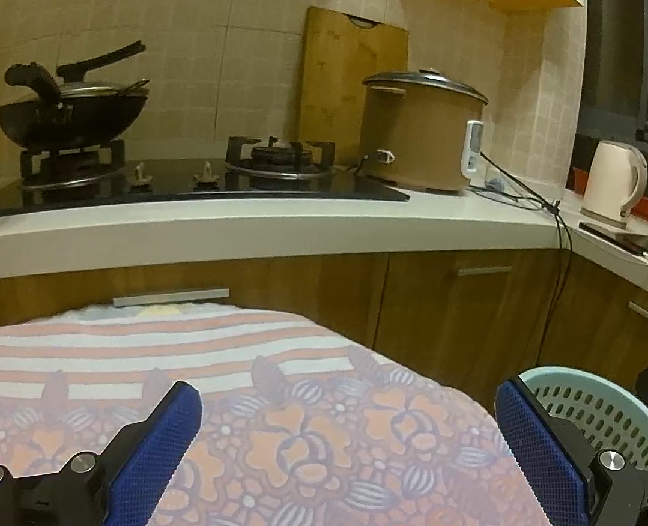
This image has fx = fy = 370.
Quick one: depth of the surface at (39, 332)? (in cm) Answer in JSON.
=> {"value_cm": 30.7}
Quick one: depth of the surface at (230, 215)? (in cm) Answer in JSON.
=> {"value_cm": 40.4}
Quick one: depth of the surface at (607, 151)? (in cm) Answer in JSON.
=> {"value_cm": 79.6}
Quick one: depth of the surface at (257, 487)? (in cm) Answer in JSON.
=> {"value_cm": 21.4}
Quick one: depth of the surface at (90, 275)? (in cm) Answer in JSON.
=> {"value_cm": 36.6}
